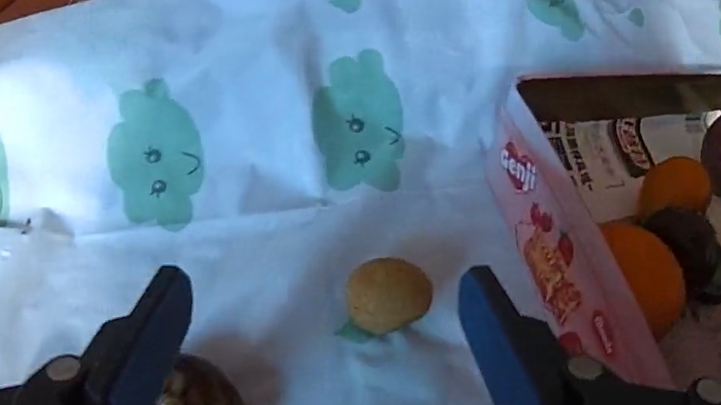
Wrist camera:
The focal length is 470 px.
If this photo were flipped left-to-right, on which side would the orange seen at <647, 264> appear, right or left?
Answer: Left
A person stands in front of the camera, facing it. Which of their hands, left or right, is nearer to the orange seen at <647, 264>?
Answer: Left
